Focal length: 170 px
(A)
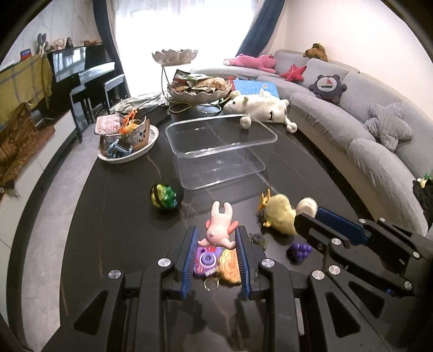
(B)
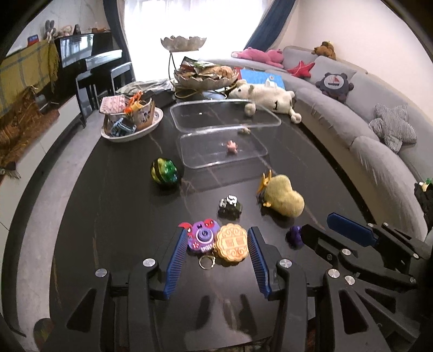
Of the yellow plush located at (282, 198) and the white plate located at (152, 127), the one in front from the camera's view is the yellow plush.
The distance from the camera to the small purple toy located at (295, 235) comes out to 10 inches.
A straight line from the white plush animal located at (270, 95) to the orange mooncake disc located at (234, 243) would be 23 inches long.
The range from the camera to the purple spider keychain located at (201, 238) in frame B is 9 inches.
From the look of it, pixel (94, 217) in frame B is 10 inches from the camera.
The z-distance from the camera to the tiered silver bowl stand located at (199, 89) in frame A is 22 inches.
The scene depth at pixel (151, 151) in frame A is 18 inches.
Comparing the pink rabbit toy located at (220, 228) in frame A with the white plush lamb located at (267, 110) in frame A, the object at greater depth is the white plush lamb.
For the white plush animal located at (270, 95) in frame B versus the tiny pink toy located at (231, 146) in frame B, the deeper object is the white plush animal.
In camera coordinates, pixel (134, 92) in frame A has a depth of 84 inches.
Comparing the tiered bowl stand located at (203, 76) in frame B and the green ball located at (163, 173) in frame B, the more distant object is the tiered bowl stand.
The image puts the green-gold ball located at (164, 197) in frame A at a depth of 11 inches.
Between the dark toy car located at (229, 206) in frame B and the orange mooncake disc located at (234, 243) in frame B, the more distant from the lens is the dark toy car.
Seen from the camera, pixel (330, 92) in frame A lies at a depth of 43 inches.
